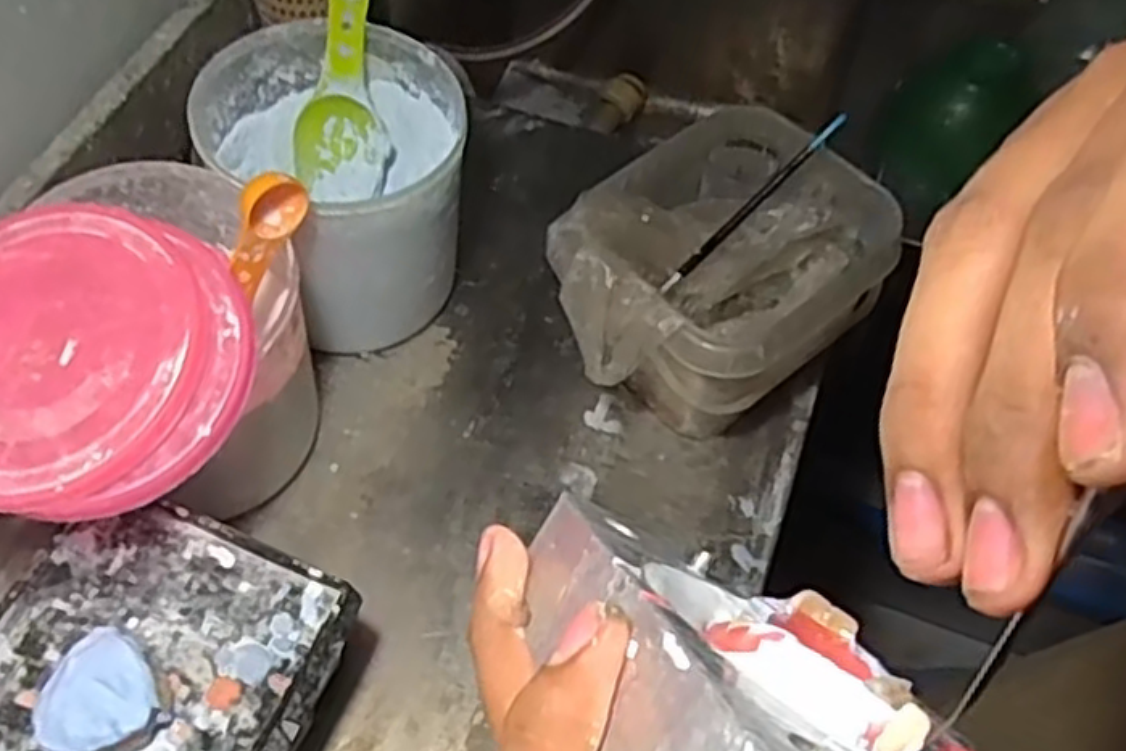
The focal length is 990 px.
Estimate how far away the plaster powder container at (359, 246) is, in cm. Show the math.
Opposite edges: (325, 19), (325, 352)
Physical size ≈ 21.9 cm
Size in pixels = 352 - 19 = 333 px
Distance from the camera = focal length · physical size / size in pixels = 990 · 21.9 / 333 = 65.1 cm
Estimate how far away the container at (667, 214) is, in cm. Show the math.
Opposite edges: (585, 375), (850, 163)
Physical size ≈ 21.8 cm
Size in pixels = √((850 - 585)² + (375 - 163)²) = 339 px
Distance from the camera = focal length · physical size / size in pixels = 990 · 21.8 / 339 = 63.7 cm
